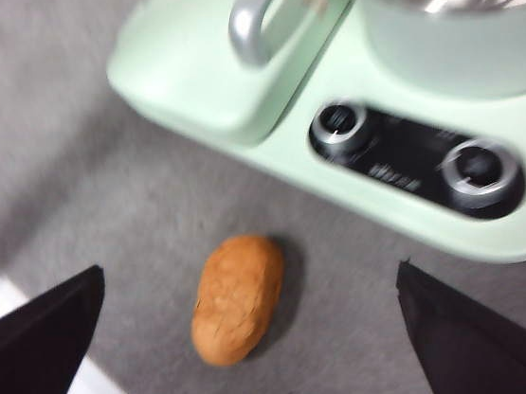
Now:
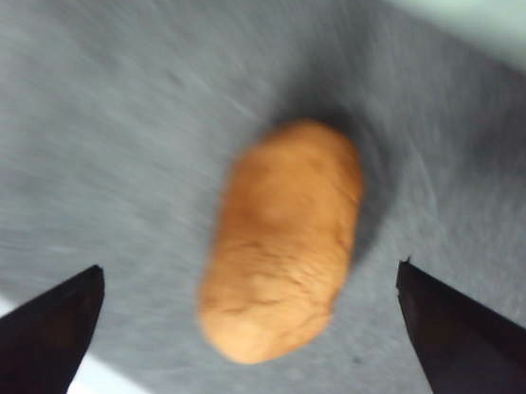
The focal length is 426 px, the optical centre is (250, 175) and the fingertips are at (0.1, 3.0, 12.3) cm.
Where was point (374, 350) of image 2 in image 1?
[300, 385]
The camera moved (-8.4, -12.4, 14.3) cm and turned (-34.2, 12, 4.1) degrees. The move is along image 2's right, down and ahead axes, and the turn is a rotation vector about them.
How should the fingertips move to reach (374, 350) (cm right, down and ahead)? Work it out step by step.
Match in image 1: (300, 385)
Lens distortion: small
Without the rotation = (300, 385) rotated by (34.2, -12, -4.1) degrees = (212, 114)
Shift in y = 114 - 350 = -236 px
Pixels from centre = 114 - 175 = -61 px
Depth = (focal length * move down - pixels from centre * move ahead) / shift = (426 * (-12.4) - (-61) * 14.3) / (-236) = (-5282.4 - (-872.3)) / (-236) = -4410.1 / (-236) = 18.7 cm
Right of the camera = (x - centre x) * depth / focal length = (374 - 250) * 18.7 / 426 = 5.4 cm
Down from the camera = (y - centre y) * depth / focal length = (350 - 175) * 18.7 / 426 = 7.7 cm
Offset = (right, down, depth) - fingertips = (5.4, 7.7, 18.7) - (0.1, 3.0, 12.3) = (5.3, 4.7, 6.4) cm
Between the fingers? no
